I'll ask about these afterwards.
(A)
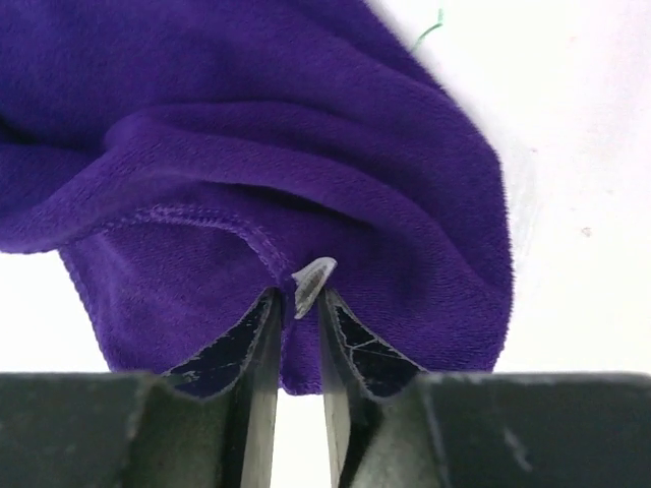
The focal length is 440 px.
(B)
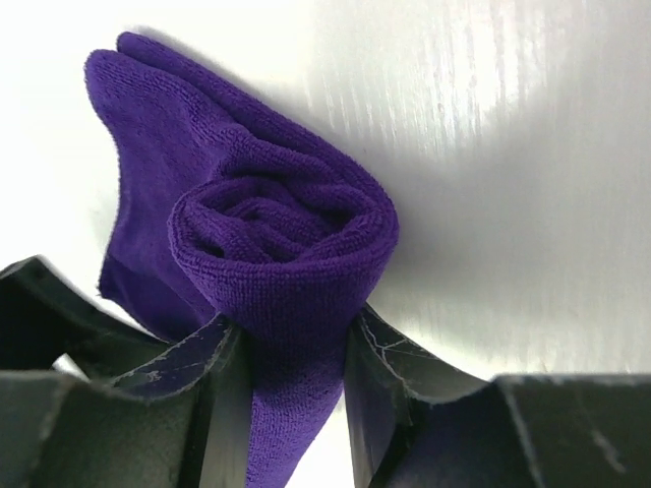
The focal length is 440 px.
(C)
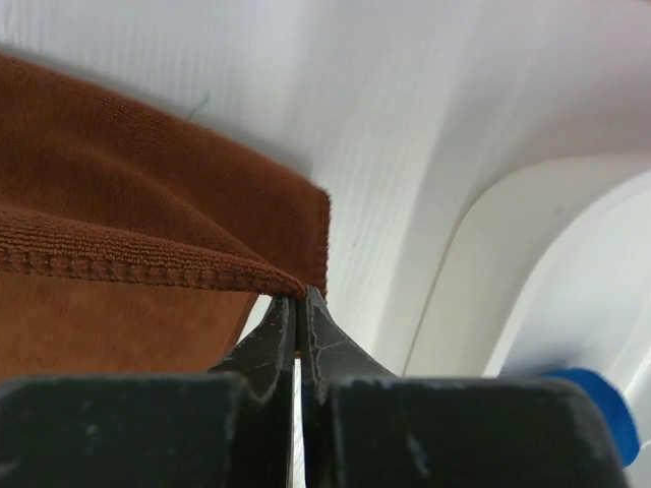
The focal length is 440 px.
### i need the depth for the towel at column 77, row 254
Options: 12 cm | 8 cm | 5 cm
12 cm

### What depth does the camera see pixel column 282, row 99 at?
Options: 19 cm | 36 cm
19 cm

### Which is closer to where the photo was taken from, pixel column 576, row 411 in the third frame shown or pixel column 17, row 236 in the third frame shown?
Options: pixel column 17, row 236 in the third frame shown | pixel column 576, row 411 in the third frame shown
pixel column 576, row 411 in the third frame shown

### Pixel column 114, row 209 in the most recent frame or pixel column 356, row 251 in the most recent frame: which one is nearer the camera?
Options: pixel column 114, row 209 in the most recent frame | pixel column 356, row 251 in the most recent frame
pixel column 114, row 209 in the most recent frame

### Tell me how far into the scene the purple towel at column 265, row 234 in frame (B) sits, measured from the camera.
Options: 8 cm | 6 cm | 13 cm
13 cm

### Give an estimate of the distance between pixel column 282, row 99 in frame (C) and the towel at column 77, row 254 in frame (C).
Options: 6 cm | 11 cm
11 cm

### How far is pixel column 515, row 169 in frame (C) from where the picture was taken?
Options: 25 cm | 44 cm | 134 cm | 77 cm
25 cm

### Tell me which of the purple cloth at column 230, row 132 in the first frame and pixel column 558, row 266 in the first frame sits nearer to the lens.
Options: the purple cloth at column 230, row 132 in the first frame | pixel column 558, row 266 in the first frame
the purple cloth at column 230, row 132 in the first frame

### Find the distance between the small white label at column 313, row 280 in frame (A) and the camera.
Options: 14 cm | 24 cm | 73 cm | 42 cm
14 cm

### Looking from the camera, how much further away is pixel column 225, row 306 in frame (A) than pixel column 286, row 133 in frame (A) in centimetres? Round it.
3 cm

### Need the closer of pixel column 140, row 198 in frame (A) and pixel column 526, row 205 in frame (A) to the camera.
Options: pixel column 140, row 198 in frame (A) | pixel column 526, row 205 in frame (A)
pixel column 140, row 198 in frame (A)

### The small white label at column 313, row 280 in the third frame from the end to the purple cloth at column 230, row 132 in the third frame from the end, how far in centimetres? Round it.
5 cm

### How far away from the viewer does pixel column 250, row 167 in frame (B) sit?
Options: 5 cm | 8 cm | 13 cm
13 cm

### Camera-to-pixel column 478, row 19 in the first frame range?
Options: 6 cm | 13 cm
13 cm

